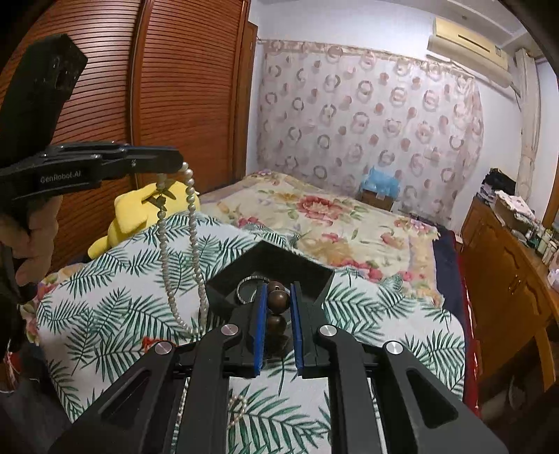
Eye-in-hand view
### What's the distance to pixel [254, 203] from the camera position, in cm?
117.4 cm

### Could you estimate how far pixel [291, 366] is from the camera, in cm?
22.6 cm

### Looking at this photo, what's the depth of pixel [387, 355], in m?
0.060 m

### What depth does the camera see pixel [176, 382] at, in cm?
5.8 cm

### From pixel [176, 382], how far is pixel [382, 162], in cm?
215.4 cm

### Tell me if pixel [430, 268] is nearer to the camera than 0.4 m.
No

